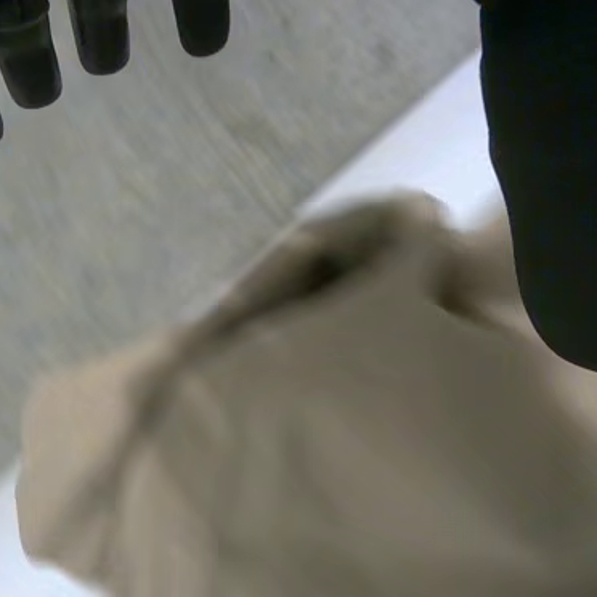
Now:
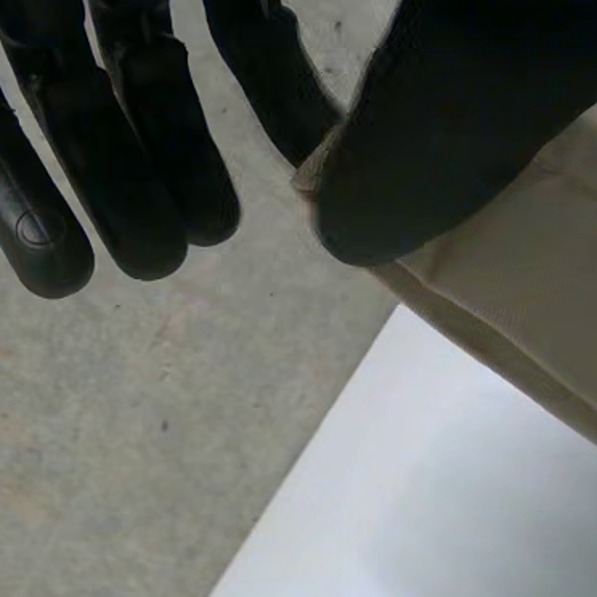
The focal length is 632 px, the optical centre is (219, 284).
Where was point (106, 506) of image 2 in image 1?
[34, 323]
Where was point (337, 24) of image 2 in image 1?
[285, 23]
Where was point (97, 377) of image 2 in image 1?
[47, 233]
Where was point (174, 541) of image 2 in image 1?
[75, 357]
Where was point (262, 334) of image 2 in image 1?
[171, 233]
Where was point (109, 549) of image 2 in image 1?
[29, 352]
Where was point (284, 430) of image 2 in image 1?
[169, 302]
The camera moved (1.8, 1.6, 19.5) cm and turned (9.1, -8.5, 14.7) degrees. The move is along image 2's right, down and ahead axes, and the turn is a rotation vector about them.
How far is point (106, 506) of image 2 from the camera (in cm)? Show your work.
Same point in image 1: (34, 323)
Lens distortion: small
Corrected for the turn = (34, 323) rotated by (-9.1, 8.5, -14.7) degrees = (156, 456)
Disparity in x = 156 - 106 = 50 px
Pixels from centre = 156 - 219 = -63 px
Depth = (focal length × move right - pixels from centre × move ahead) / disparity = (632 × 1.8 - (-63) × 19.5) / 50 = (1137.6 - (-1228.5)) / 50 = 2366.1 / 50 = 47.3 cm
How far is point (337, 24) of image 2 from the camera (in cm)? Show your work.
Same point in image 1: (285, 23)
Lens distortion: small
Corrected for the turn = (285, 23) rotated by (-9.1, 8.5, -14.7) degrees = (321, 110)
Disparity in y = 110 - 24 = 86 px
Pixels from centre = 110 - 284 = -174 px
Depth = (focal length × move down - pixels from centre × move ahead) / disparity = (632 × 1.6 - (-174) × 19.5) / 86 = (1011.2 - (-3393)) / 86 = 4404.2 / 86 = 51.2 cm
